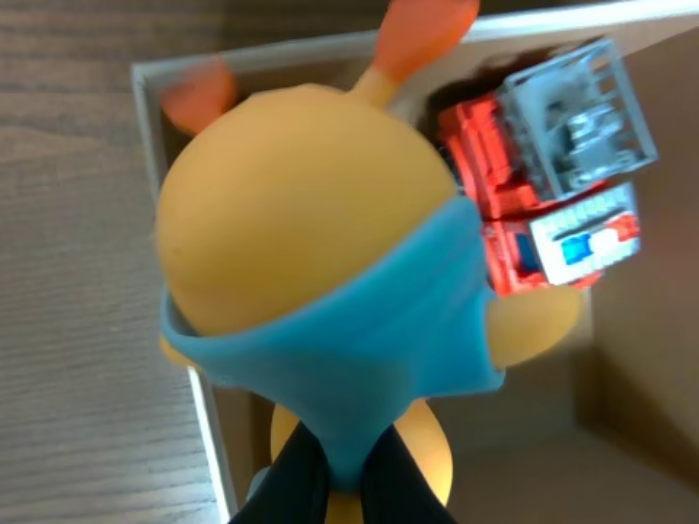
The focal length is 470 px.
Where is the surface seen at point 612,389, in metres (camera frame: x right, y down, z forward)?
(0.136, 0.066, 0.247)

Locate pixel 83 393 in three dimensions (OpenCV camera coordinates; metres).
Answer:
(-0.126, 0.062, 0.219)

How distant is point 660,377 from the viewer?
21.4 centimetres

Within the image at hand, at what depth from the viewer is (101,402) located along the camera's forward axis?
221 millimetres

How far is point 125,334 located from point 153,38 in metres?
0.13

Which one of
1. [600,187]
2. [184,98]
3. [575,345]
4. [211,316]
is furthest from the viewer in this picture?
[575,345]

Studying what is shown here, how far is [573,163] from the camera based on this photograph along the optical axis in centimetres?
15.9

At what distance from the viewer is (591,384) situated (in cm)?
25.6

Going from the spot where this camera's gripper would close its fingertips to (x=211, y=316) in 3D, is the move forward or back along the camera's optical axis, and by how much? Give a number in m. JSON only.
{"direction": "back", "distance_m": 0.021}

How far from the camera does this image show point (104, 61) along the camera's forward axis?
0.20m

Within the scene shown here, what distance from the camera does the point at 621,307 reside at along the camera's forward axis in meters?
0.23

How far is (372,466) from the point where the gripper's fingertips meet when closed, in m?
0.03

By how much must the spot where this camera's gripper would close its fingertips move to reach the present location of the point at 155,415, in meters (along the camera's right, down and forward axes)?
(-0.091, 0.041, 0.130)

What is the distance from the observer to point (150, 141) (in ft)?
0.38

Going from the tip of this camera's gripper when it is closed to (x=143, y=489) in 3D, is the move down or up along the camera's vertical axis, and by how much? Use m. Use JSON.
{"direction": "down", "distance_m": 0.079}

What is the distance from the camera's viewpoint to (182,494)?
0.23 m

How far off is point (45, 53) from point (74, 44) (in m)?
0.01

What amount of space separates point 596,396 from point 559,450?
0.04 metres

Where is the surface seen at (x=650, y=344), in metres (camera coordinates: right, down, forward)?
(0.137, 0.037, 0.216)

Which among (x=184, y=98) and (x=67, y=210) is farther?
(x=67, y=210)

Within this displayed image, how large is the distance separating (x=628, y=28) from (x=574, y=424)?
19.8cm

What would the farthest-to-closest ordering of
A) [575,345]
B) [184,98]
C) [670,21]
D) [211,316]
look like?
[575,345]
[670,21]
[184,98]
[211,316]

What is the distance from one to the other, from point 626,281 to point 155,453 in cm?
23.9

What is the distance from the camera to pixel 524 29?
141 mm

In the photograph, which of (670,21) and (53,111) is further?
(53,111)

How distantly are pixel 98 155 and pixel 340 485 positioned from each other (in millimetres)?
191
